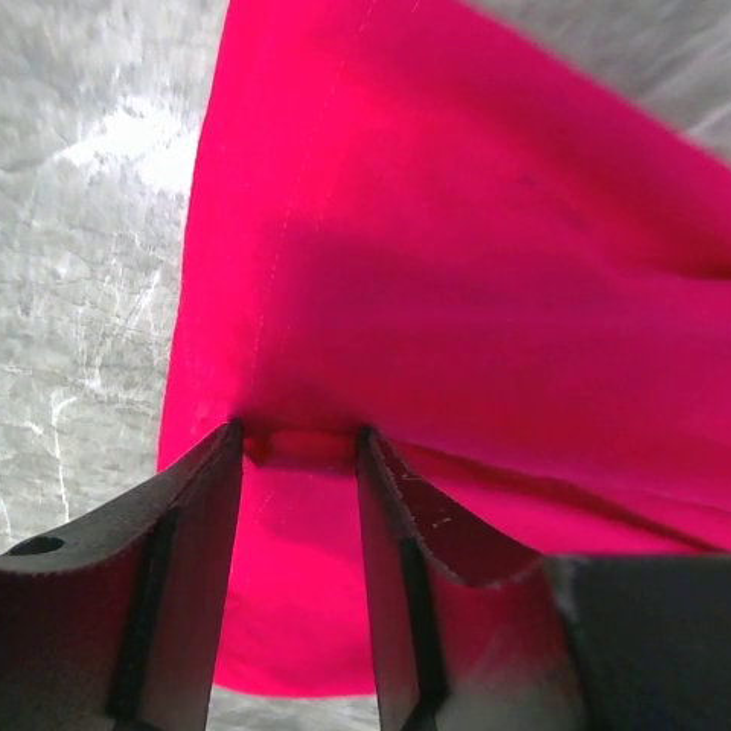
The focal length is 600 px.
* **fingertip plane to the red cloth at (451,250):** 1.9 cm
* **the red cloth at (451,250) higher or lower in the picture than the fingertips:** higher
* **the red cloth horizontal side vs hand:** right
